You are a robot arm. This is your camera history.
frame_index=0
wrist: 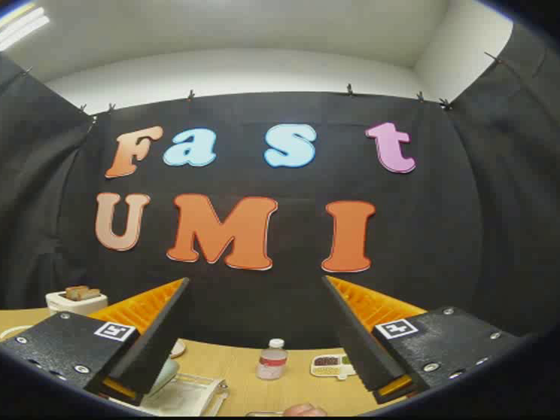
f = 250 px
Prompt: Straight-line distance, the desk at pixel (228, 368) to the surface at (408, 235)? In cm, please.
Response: 63.3 cm.

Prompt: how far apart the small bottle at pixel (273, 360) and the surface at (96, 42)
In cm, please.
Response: 219.3 cm.

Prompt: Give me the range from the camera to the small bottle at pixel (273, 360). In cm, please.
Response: 39.9 cm.

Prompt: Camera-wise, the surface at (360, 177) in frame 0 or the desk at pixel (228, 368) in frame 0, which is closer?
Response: The desk at pixel (228, 368) in frame 0.

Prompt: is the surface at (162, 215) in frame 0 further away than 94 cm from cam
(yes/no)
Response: No.

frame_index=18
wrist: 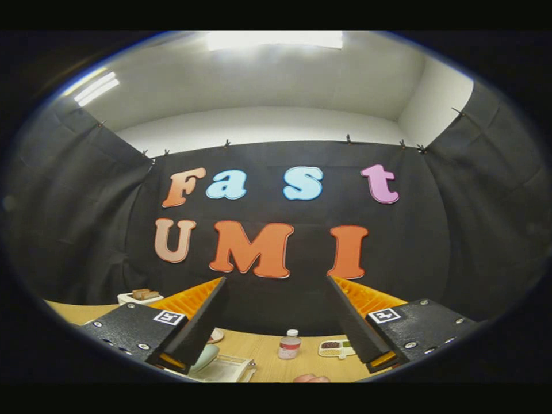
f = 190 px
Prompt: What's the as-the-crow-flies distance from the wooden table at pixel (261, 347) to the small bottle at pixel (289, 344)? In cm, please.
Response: 15.3 cm.

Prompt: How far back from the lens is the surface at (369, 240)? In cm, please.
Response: 63.1 cm.

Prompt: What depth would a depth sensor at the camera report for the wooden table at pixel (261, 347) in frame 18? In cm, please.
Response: 43.1 cm.

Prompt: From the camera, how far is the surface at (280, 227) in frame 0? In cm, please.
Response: 69.0 cm.

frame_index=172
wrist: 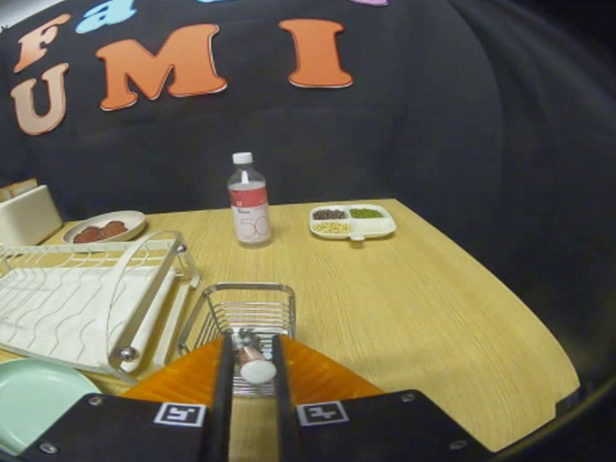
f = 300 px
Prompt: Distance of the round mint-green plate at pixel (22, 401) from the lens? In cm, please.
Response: 13.1 cm.

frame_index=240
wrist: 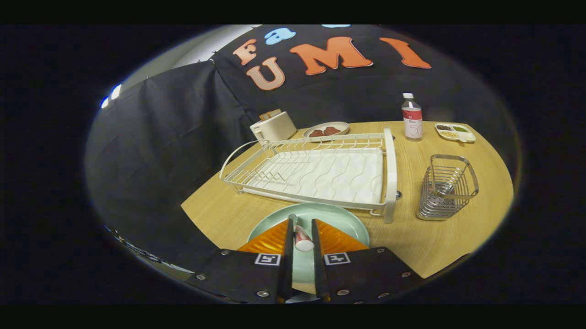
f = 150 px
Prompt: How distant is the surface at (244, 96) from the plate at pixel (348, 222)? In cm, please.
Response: 103.5 cm.

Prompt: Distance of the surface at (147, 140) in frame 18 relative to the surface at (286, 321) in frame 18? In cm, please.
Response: 194.1 cm.

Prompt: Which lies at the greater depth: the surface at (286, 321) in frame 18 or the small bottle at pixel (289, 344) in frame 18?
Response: The surface at (286, 321) in frame 18.

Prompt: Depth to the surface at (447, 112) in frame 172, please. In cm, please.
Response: 65.9 cm.

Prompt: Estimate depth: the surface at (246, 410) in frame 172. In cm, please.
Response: 19.4 cm.

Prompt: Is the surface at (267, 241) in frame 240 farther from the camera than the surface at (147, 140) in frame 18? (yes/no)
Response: No.

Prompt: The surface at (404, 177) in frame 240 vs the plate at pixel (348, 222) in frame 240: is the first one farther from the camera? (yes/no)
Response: Yes.

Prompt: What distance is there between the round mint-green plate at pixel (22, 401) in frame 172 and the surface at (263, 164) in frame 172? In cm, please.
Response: 68.4 cm.

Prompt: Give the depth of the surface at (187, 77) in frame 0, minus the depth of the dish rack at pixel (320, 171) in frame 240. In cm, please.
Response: 87.1 cm.

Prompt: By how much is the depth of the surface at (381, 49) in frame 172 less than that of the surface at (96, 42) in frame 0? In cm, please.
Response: 39.5 cm.

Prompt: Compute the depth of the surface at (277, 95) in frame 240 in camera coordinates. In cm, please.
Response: 75.0 cm.

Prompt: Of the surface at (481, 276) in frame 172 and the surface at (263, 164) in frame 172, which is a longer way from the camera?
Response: The surface at (263, 164) in frame 172.

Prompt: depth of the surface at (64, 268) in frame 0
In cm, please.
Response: 67.0 cm.

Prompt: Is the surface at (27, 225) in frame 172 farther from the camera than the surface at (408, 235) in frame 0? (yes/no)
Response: No.

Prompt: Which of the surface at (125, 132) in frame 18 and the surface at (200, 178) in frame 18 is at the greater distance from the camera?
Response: The surface at (125, 132) in frame 18.

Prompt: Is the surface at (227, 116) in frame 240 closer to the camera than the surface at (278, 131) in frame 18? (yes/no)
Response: Yes.

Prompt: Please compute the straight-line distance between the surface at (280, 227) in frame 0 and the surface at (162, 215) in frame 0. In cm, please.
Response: 37.4 cm.

